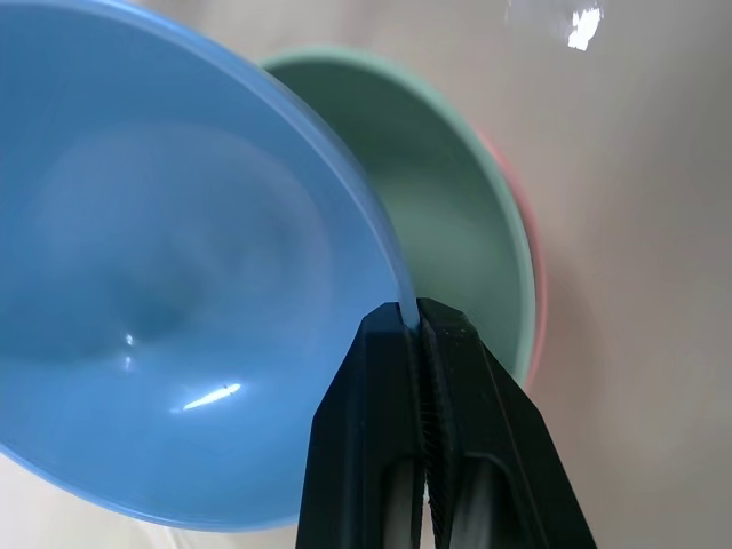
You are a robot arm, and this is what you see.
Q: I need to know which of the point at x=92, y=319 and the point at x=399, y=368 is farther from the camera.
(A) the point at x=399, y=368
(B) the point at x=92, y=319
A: B
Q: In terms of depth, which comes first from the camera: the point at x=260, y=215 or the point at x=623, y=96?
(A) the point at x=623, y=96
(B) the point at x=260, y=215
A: B
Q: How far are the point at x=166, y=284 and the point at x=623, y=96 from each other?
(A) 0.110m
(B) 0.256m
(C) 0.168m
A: C
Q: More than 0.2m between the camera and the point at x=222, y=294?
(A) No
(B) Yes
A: A
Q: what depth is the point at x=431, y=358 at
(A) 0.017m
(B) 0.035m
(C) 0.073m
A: C
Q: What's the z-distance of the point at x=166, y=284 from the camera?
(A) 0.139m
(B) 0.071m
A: A
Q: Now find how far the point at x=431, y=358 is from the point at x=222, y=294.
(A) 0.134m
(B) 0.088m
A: B
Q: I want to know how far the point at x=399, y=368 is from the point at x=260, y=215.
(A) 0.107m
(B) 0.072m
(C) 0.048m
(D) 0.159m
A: B
